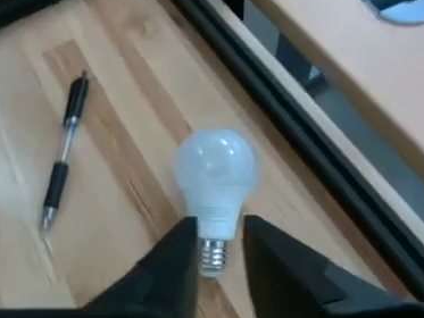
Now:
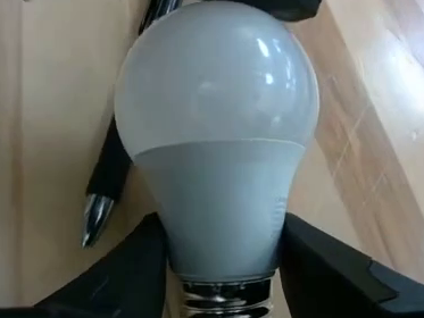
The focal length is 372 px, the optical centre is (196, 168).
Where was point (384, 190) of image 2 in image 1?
[131, 167]
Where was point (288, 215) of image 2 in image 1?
on the gripper
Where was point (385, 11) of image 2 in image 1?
[128, 81]
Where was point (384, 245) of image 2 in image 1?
[132, 189]
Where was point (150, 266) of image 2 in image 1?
on the gripper
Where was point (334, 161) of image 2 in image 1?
[109, 162]
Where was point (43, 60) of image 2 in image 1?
out of view
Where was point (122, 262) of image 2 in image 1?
on the gripper
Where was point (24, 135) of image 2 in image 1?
out of view
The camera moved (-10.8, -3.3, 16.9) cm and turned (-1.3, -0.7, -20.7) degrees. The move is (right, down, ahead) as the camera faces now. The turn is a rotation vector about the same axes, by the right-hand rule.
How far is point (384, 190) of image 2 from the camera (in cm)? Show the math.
Same point in image 1: (131, 167)
Lens distortion: small
Without the rotation = (131, 167) rotated by (1.3, 0.7, 20.7) degrees = (142, 137)
Disparity in x = 142 - 384 = -242 px
Pixels from centre = 142 - 196 = -54 px
Depth = (focal length × move right - pixels from centre × move ahead) / disparity = (372 × (-10.8) - (-54) × 16.9) / (-242) = (-4017.6 - (-912.6)) / (-242) = -3105 / (-242) = 12.8 cm
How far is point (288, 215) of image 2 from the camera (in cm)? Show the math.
Same point in image 1: it moves with the camera, so can't triangulate
Depth ≈ 10.6 cm
